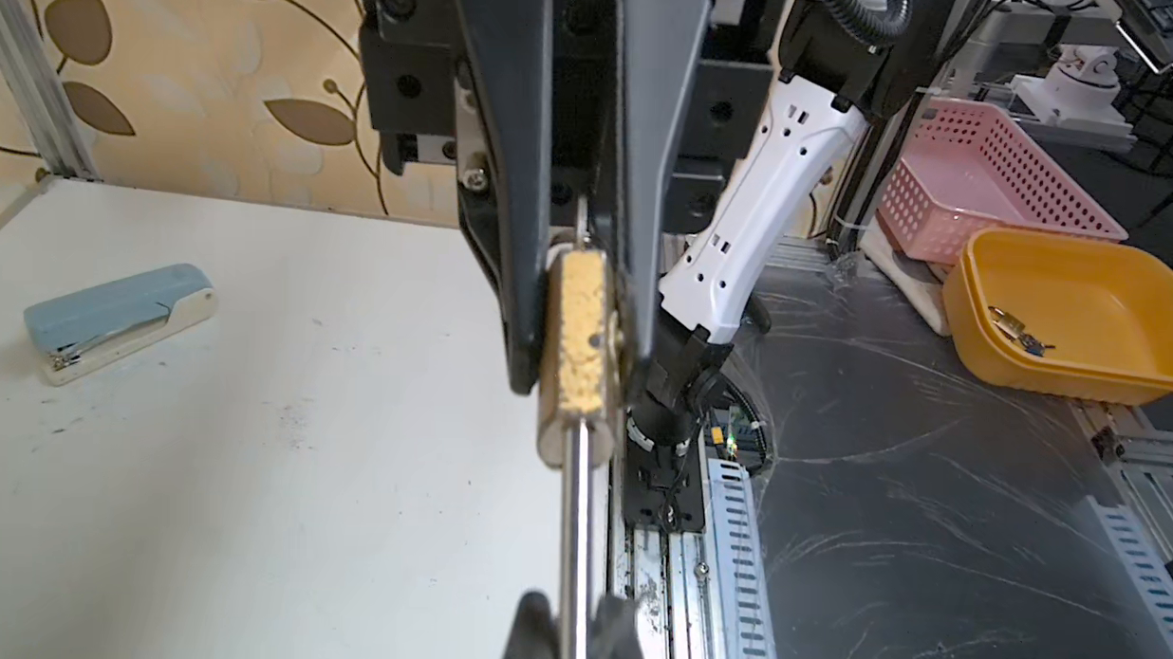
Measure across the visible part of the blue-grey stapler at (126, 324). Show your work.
Physical size: about 6.6 cm
Edge pixels: (111, 281), (136, 350)
Apparent size = sqrt((136 - 111)^2 + (350 - 281)^2) = 73 px
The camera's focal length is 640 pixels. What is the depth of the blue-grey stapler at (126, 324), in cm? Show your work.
Distance from the camera = focal length * physical size / apparent size = 640 * 6.6 / 73 = 57.9 cm
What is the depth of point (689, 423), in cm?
55.8
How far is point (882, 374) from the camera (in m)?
0.693
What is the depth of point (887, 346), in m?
0.721
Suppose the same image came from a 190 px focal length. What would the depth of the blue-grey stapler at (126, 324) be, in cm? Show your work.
Distance from the camera = focal length * physical size / apparent size = 190 * 6.6 / 73 = 17.2 cm
